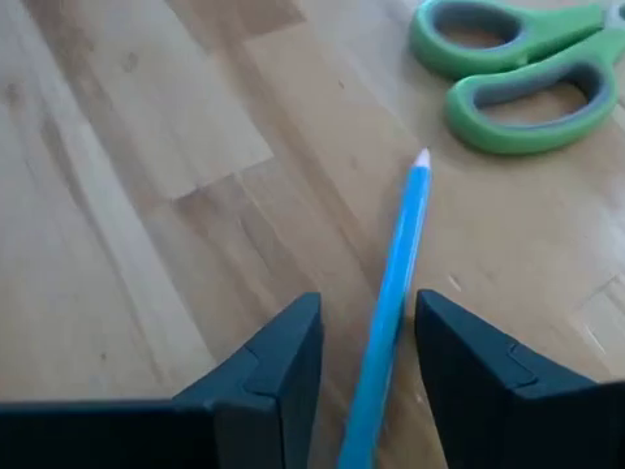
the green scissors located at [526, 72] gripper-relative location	Right by 6 centimeters, up by 6 centimeters and forward by 6 centimeters.
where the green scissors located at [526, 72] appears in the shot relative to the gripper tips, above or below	Above.
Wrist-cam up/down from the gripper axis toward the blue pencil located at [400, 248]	Up.
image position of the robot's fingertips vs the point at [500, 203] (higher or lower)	Lower.
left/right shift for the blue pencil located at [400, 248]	Right by 1 centimeter.
